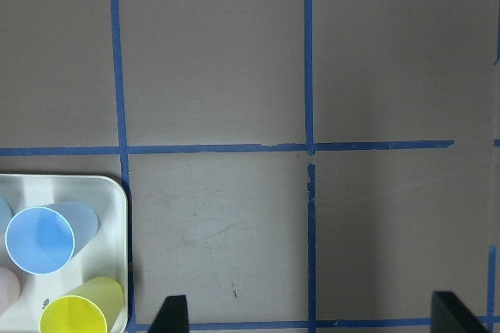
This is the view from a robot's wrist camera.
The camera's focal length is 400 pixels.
how far forward must the claw go to be level with the IKEA cup at x=46, y=234
I need it in millimetres. No need to be exact. Just the number. -> 311
left/right distance from the fingertips to the IKEA cup at x=46, y=234
I need it in millimetres. No need to be exact. Just the number. Count right as positive. -> -293
